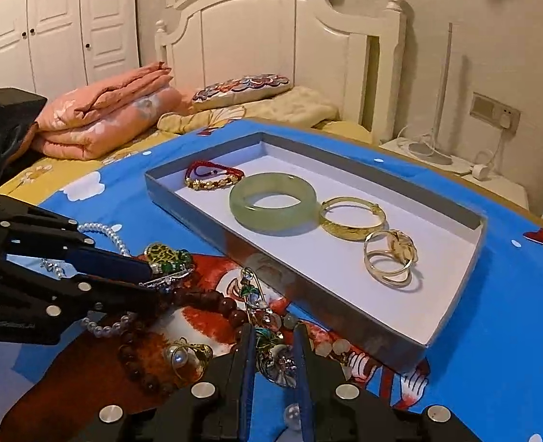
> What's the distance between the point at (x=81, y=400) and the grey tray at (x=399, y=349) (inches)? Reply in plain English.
Around 7.1 inches, point to point.
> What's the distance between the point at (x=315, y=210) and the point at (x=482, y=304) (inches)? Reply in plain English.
Around 6.3 inches, point to point.
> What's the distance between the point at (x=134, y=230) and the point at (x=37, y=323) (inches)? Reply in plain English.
Around 6.7 inches, point to point.
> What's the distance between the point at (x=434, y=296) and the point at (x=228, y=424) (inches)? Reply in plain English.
Around 7.0 inches, point to point.
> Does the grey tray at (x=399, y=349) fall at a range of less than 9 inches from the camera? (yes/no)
Yes
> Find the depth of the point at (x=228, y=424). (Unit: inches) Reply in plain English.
I'd say 2.3 inches.
